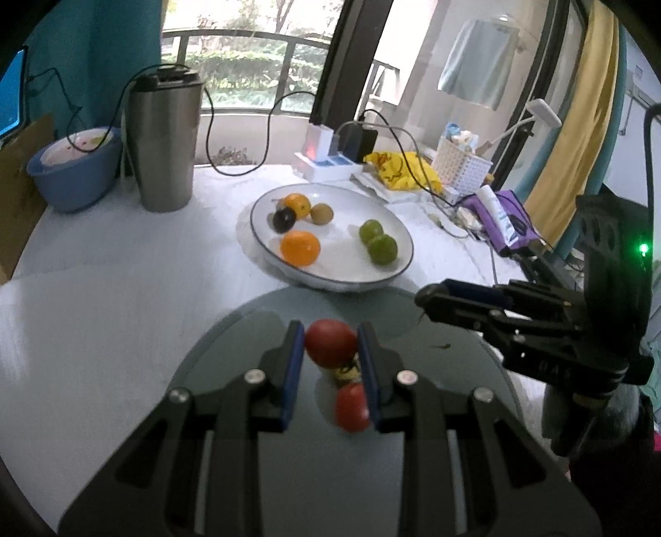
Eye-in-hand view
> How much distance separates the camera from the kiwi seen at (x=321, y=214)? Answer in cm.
28.3
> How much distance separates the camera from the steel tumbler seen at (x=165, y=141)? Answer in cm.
19.7
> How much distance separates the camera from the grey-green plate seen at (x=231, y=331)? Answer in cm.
17.9
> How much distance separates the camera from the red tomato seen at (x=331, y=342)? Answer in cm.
11.7
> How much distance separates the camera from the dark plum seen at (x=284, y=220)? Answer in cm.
25.7
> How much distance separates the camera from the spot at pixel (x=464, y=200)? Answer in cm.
44.8
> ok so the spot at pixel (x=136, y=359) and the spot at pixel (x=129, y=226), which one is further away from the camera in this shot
spot at pixel (x=129, y=226)
